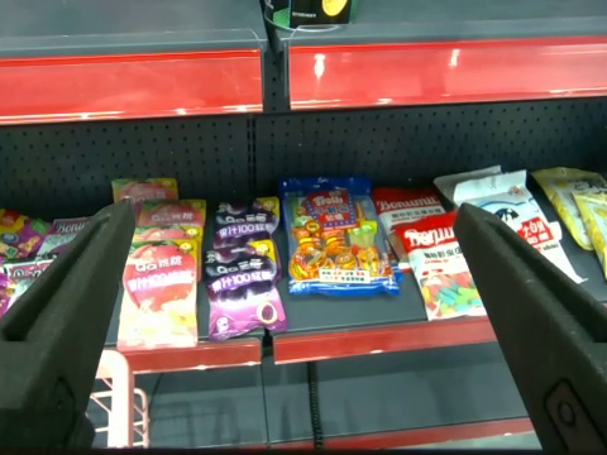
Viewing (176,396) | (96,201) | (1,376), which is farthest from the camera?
(176,396)

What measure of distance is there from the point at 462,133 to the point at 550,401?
750 mm

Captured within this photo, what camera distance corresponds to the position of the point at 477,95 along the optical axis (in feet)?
1.011

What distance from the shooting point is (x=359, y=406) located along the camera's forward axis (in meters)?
0.953

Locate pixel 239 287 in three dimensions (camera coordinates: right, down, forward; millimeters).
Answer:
(-97, 91, 619)

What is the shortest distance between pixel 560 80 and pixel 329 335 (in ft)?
1.364

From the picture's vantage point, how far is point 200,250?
0.659m

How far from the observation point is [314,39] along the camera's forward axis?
0.910 ft

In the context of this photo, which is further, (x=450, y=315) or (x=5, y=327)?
(x=450, y=315)

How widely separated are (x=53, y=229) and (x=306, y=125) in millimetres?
479

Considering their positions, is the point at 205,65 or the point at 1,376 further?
the point at 205,65

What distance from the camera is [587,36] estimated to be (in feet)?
1.006

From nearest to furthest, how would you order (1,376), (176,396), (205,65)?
(1,376) < (205,65) < (176,396)

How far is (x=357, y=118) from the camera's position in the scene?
2.331 feet

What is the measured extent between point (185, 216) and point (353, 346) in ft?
1.150

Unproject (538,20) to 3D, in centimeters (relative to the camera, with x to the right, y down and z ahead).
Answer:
(16.5, -14.6, 30.9)

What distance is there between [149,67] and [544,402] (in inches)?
10.69

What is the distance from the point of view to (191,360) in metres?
0.582

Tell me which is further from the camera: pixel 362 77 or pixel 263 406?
pixel 263 406

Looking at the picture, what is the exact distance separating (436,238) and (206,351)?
1.304ft

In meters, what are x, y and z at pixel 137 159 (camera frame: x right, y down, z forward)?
(-0.293, -0.119, 0.707)

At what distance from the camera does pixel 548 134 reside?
0.813 m

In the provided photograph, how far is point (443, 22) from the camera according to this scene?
0.307 m
